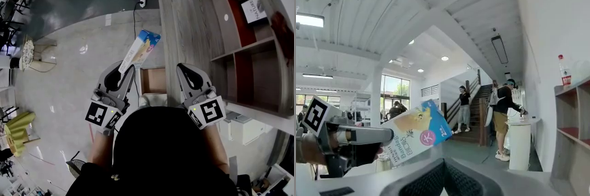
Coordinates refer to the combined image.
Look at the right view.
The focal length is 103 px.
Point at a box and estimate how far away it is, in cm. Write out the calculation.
Pixel: (418, 135)
Edge pixels: (385, 147), (443, 116)
Size in the image = sqrt((443 - 385)**2 + (147 - 116)**2) = 66 px
Actual size ~ 13.3 cm
Depth = focal length * actual size / size in the image = 103 * 13.3 / 66 = 20.8 cm
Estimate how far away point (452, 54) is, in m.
4.296
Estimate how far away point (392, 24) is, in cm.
153.4
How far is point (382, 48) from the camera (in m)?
2.233
